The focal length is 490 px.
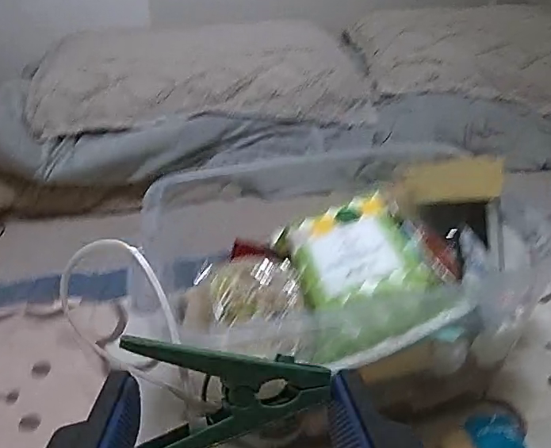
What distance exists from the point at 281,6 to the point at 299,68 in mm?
417

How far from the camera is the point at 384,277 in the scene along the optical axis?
403 mm

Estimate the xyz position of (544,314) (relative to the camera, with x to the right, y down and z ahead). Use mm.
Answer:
(372, 116, 589)

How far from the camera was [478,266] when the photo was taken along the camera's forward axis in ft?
1.34

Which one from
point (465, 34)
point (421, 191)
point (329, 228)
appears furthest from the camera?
point (465, 34)

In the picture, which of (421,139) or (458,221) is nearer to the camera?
(458,221)

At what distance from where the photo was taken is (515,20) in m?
1.13

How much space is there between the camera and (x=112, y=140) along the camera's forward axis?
2.737 ft

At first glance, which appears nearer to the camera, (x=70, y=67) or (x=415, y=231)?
(x=415, y=231)

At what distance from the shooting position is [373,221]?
1.505 feet

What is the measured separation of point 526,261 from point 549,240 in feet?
0.10

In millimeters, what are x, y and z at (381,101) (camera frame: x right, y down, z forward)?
(223, -256, 978)

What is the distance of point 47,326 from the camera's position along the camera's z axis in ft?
1.88

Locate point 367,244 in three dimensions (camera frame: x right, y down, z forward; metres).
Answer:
(0.083, 0.018, 0.436)

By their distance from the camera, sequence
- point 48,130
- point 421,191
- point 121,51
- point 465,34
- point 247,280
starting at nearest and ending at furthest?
point 247,280
point 421,191
point 48,130
point 121,51
point 465,34

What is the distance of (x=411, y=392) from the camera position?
1.458ft

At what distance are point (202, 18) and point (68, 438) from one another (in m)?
1.27

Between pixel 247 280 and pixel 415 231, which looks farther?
pixel 415 231

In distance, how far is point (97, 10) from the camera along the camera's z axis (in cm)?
111.8

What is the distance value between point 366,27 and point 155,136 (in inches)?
25.29

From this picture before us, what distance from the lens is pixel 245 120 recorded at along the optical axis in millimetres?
888

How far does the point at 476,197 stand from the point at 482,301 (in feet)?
0.44

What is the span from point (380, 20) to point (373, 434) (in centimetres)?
121.5
